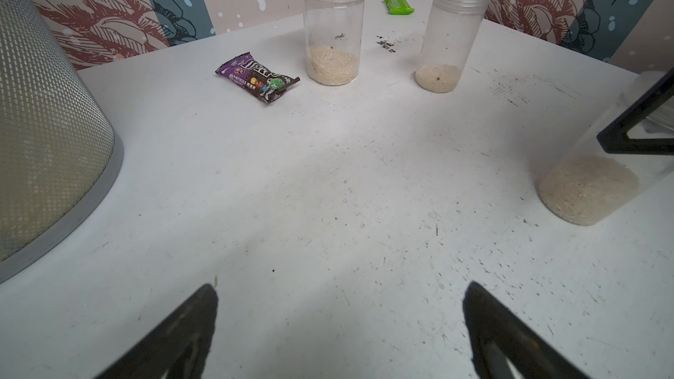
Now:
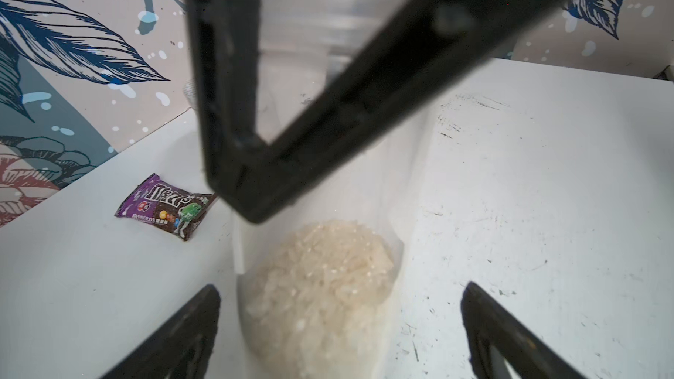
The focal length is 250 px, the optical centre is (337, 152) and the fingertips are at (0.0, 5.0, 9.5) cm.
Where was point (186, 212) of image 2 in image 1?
[273, 83]
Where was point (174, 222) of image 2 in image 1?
[262, 87]
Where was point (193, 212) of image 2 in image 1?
[277, 85]
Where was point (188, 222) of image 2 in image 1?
[273, 91]
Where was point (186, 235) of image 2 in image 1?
[269, 99]
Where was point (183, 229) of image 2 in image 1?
[268, 94]
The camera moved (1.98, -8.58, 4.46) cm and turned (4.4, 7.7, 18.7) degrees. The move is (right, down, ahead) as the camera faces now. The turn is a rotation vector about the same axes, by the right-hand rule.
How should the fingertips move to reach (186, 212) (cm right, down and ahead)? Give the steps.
Match in image 1: (273, 83)
Lens distortion: small, but non-square pixels can throw off triangulation
Depth ≈ 28.0 cm
Right of the camera ≈ -17.0 cm
Down from the camera ≈ 6.4 cm
From the fingertips = (right, down, depth) - fingertips = (-17.0, 6.4, 28.0) - (0.0, 5.0, 9.5) = (-17.0, 1.4, 18.5) cm
Would the fingertips close on that exact spot? no
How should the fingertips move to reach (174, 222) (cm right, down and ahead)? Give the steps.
Match in image 1: (262, 87)
Lens distortion: small, but non-square pixels can throw off triangulation
Depth ≈ 27.8 cm
Right of the camera ≈ -18.3 cm
Down from the camera ≈ 7.4 cm
From the fingertips = (right, down, depth) - fingertips = (-18.3, 7.4, 27.8) - (0.0, 5.0, 9.5) = (-18.3, 2.4, 18.3) cm
Would the fingertips close on that exact spot? no
